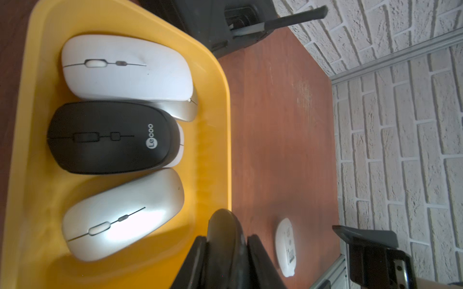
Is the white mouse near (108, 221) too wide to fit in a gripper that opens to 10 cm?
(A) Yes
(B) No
(B) No
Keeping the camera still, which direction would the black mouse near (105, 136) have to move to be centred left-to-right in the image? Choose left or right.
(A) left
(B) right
(B) right
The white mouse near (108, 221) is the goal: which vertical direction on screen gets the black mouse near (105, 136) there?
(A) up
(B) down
(B) down
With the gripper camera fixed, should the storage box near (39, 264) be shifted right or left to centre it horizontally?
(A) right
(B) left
(A) right
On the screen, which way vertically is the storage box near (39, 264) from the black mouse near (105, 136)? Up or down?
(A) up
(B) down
(B) down
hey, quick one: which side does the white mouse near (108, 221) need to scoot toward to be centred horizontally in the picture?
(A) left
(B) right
(B) right
